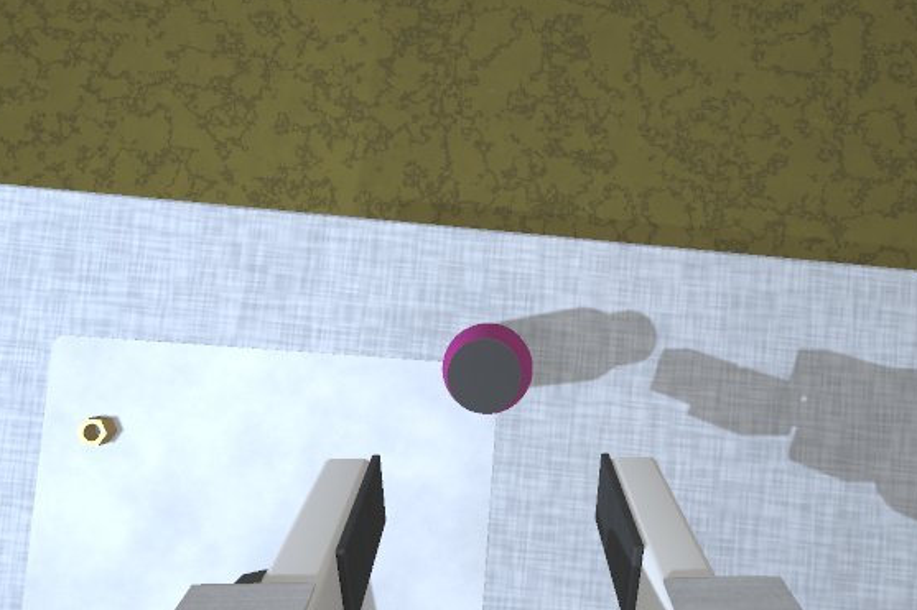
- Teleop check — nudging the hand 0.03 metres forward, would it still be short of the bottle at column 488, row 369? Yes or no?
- Yes
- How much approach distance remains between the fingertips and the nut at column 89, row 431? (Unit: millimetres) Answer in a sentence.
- Only counting the approach direction, the nut at column 89, row 431 is forward of the fingertip plane by 152 millimetres.
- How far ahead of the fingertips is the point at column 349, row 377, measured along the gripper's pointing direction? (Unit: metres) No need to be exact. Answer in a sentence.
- The approach-axis offset between the TCP and the point at column 349, row 377 is 0.16 metres.
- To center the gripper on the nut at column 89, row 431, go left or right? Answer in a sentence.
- Relative to the gripper, the nut at column 89, row 431 is on the left.
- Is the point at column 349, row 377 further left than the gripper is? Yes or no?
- Yes
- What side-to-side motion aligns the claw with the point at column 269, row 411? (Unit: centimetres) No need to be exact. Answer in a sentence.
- Relative to the jaws, the side-to-side position of the point at column 269, row 411 is 14 centimetres to the left.
